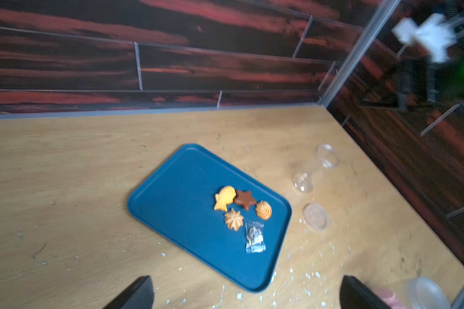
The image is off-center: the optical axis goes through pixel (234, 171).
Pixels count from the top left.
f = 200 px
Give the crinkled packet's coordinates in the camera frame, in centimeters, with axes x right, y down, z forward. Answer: (2.5, 10.2, 41.1)
